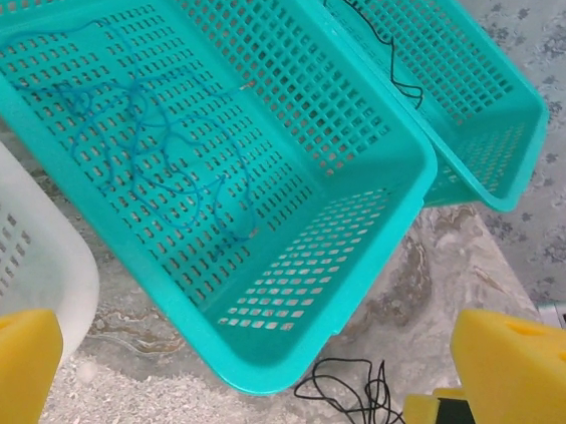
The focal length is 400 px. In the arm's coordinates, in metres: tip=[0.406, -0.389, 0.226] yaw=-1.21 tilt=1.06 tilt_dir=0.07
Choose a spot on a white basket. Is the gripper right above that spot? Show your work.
White basket: at (2, 253)
Spot straight below the gripper: (110, 385)
Offset right in the image ≈ -0.074 m
Offset up in the image ≈ 0.054 m
Image right, in the arm's axes = (cos(yaw), sin(yaw)) = (cos(-1.21), sin(-1.21)) = (0.353, -0.936)
Image up, in the arm's axes = (-sin(yaw), cos(yaw)) = (0.936, 0.353)
Move = offset right × image right + offset up × image up = -0.074 × (0.353, -0.936) + 0.054 × (0.936, 0.353) = (0.024, 0.088) m
Goal = tip + move = (0.406, -0.389) + (0.024, 0.088) = (0.430, -0.301) m
Length of the move = √(0.024² + 0.088²) = 0.091 m
Lined up (within 0.02 m)? 0.091 ≥ 0.02, so no
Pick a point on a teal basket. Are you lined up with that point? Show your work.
Teal basket: at (248, 168)
Spot straight below the gripper: (110, 385)
Offset right in the image ≈ 0.089 m
Offset up in the image ≈ 0.181 m
Image right, in the arm's axes = (cos(yaw), sin(yaw)) = (cos(-1.21), sin(-1.21)) = (0.353, -0.936)
Image up, in the arm's axes = (-sin(yaw), cos(yaw)) = (0.936, 0.353)
Move = offset right × image right + offset up × image up = 0.089 × (0.353, -0.936) + 0.181 × (0.936, 0.353) = (0.201, -0.019) m
Goal = tip + move = (0.406, -0.389) + (0.201, -0.019) = (0.607, -0.408) m
Length of the move = √(0.201² + (-0.019)²) = 0.202 m
Lined up (within 0.02 m)? 0.202 ≥ 0.02, so no
